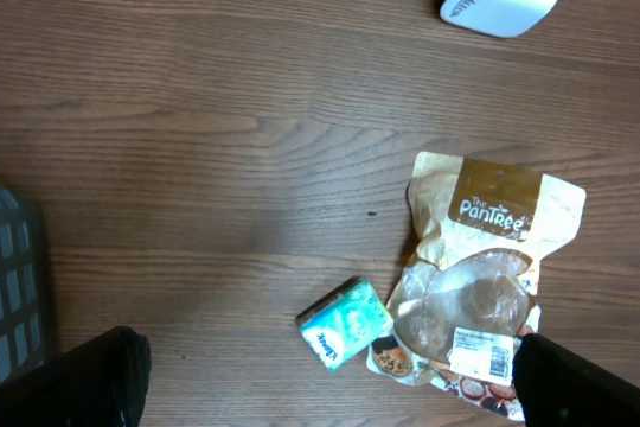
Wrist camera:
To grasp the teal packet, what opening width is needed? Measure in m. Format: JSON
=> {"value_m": 0.074}
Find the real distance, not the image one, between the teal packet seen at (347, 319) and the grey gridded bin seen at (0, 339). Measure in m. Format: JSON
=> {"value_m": 0.244}
